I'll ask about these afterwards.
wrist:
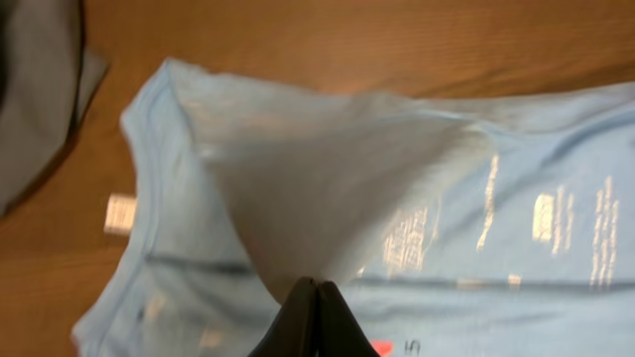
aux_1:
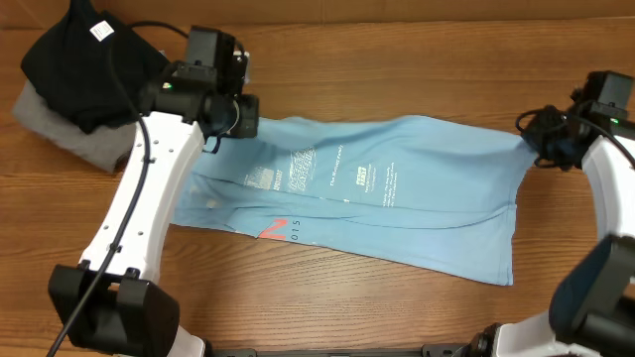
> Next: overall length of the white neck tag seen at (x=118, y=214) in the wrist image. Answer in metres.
approximately 0.035 m
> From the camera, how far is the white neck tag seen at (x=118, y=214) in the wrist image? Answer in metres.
approximately 0.275 m
